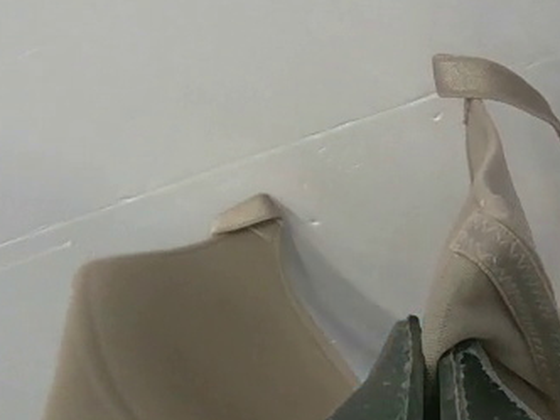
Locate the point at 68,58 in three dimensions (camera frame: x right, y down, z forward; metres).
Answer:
(-0.075, -0.055, 0.295)

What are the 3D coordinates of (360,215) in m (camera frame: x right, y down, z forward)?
(0.035, 0.002, 0.312)

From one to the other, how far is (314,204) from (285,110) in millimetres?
46

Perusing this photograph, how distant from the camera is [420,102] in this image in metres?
0.269

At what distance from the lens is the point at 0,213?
1.182 feet

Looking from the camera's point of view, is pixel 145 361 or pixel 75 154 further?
pixel 75 154

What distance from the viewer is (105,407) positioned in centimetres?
23.0

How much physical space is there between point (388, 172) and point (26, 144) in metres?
0.149

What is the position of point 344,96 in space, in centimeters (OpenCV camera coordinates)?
(2.5, -4.2, 27.6)

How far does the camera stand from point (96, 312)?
24.9 cm

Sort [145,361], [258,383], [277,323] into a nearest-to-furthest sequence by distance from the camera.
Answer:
[145,361], [258,383], [277,323]

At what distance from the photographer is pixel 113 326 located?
248mm

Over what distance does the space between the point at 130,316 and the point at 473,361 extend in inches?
6.42

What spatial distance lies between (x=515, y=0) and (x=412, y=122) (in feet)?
0.199

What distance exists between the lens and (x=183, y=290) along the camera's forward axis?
0.276 meters

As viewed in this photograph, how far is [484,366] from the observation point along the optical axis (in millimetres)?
110

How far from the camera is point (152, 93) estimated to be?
297mm

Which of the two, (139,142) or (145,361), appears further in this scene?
(139,142)

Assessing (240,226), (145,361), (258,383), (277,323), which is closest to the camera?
(145,361)

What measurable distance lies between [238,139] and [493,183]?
0.172 metres

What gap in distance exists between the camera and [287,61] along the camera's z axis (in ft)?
0.895

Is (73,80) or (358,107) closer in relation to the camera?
(358,107)

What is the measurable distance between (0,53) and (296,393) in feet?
0.548
